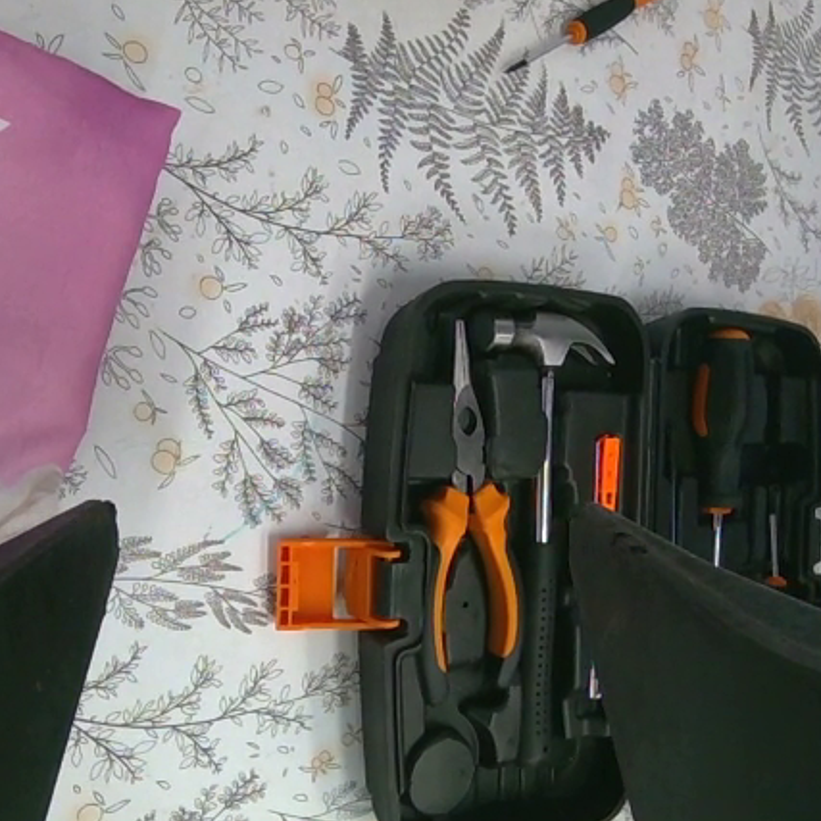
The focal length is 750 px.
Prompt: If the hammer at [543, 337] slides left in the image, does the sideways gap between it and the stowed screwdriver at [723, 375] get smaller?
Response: No.

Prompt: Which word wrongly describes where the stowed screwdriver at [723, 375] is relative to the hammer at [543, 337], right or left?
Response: Left.

